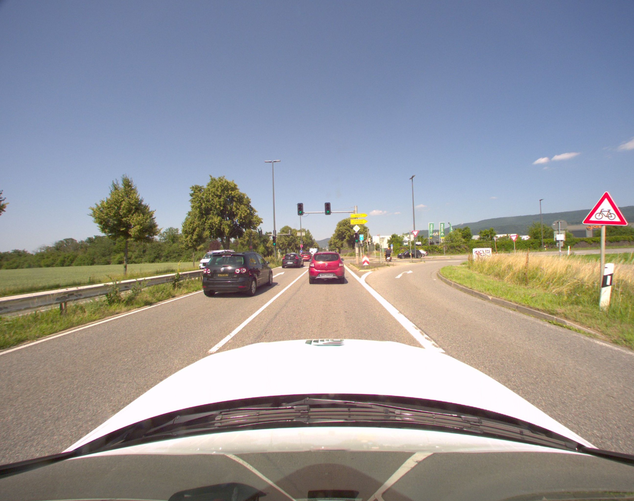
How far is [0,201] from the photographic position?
561 inches

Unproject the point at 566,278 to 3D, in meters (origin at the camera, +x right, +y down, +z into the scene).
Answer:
(7.79, 0.90, 7.53)

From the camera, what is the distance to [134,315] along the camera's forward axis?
592cm

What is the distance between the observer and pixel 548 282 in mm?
7939

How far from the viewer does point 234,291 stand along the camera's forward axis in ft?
24.6

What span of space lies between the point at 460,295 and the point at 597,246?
61466 mm

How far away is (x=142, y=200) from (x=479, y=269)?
31266mm

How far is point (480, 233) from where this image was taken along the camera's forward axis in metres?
75.5

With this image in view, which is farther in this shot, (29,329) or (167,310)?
(167,310)

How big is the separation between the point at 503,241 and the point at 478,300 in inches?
2103

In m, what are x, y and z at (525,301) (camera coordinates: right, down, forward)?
(5.04, 1.29, 5.88)

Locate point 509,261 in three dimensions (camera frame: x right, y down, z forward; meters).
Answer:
(8.69, 0.58, 10.94)

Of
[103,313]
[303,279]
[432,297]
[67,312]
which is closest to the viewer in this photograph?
[67,312]

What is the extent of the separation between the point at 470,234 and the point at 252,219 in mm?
64332

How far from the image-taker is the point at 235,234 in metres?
51.0

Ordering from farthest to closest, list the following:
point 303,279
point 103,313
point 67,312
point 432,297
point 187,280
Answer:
point 303,279 → point 187,280 → point 432,297 → point 103,313 → point 67,312

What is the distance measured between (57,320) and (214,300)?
11.1ft

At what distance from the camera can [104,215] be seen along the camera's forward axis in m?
22.8

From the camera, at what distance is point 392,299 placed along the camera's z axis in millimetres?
7351

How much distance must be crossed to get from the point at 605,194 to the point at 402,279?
797 centimetres

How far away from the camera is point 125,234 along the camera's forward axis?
2450cm

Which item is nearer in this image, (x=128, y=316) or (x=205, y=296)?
(x=128, y=316)

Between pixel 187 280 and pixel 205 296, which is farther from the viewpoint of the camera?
pixel 187 280
